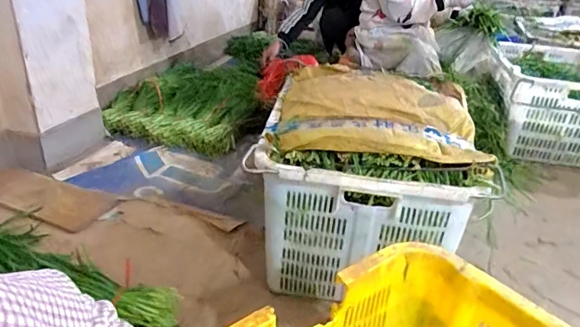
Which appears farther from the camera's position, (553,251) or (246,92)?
(246,92)

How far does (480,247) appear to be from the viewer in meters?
1.24

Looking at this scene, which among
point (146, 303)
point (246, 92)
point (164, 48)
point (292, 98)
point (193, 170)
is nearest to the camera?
point (146, 303)

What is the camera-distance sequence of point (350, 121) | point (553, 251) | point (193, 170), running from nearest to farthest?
1. point (350, 121)
2. point (553, 251)
3. point (193, 170)

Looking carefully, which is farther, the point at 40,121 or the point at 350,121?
the point at 40,121

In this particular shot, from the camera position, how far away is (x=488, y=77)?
6.702 ft

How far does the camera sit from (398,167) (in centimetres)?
88.7

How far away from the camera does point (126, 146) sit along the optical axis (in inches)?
65.41

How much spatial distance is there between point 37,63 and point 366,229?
1088 millimetres

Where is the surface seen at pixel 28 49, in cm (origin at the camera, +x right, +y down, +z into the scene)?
(-75.7, -33.0, 128.1)

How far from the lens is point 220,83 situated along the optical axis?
6.690 ft

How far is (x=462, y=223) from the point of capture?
2.922ft

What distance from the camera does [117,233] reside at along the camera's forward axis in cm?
123.1

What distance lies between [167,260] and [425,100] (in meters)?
0.78

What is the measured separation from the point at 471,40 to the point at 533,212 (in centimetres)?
91.4

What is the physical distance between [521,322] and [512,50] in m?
2.02

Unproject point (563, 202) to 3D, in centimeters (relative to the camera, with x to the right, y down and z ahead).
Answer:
(97.0, 13.7, 156.9)

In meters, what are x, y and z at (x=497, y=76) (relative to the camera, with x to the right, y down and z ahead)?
(0.939, -0.393, 2.006)

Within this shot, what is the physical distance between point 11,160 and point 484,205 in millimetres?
1510

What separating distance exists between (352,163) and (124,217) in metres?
0.73

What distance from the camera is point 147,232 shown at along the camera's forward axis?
4.085 ft

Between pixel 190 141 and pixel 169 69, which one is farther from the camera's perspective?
pixel 169 69

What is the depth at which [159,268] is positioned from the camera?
115.7 centimetres
